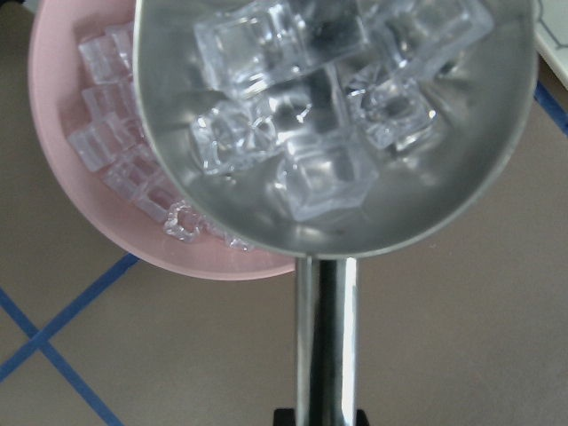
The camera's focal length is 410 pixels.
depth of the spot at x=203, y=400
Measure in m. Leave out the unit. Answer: 0.313
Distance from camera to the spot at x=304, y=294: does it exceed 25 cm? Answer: No
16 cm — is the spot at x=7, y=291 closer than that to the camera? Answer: No
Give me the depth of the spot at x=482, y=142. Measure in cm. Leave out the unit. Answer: 11.3
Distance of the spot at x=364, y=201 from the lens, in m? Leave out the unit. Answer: 0.122
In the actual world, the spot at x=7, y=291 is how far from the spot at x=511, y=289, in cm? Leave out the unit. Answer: 37.7
